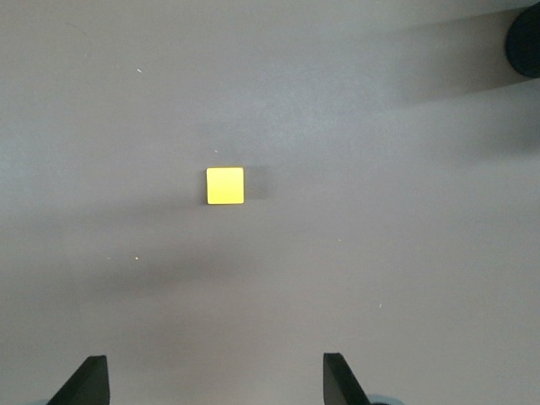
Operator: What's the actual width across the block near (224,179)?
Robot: 4.9 centimetres
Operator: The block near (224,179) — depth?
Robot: 49.6 centimetres
